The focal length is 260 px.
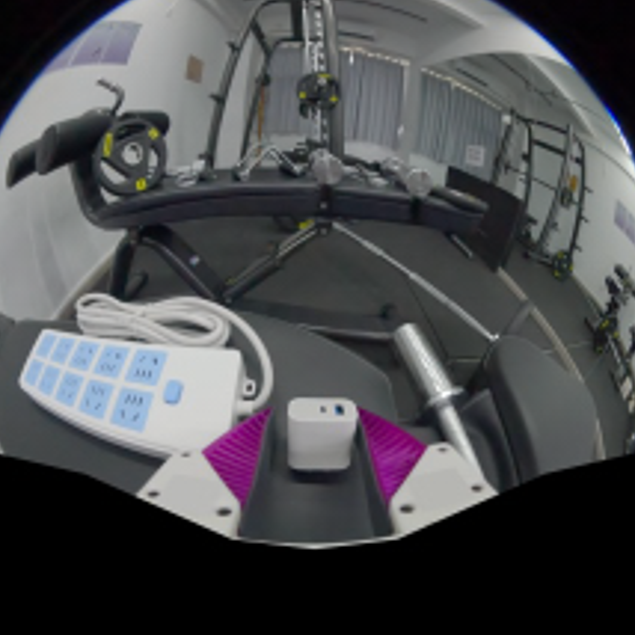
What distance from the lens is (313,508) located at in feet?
0.483

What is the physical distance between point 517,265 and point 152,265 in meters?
3.225

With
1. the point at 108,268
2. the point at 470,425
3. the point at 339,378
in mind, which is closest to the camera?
the point at 339,378

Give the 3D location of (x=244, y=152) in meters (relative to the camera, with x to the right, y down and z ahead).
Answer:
(-0.954, -2.167, 2.824)

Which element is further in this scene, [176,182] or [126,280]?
[126,280]

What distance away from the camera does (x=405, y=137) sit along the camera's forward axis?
336.5 centimetres

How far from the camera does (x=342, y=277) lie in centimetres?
140.8

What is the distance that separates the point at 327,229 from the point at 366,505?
0.659 metres

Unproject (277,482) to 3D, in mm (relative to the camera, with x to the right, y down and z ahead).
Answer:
(-29, 121, 161)

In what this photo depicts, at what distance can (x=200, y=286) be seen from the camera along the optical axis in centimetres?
79.9

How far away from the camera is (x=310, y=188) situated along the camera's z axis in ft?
1.789

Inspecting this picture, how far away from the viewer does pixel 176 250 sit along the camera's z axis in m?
0.732

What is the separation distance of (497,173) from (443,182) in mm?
1143

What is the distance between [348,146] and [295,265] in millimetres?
3341

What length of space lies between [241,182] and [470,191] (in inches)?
94.87

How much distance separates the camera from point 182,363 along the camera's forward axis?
7.45 inches

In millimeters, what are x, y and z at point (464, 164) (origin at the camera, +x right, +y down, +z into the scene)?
(2789, -2870, 3663)

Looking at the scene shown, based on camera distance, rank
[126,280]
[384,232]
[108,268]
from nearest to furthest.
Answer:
[126,280] < [108,268] < [384,232]

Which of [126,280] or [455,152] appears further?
[455,152]

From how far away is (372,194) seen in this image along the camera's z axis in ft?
1.868

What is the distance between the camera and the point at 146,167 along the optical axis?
1.694 ft

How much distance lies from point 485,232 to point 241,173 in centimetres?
217.5
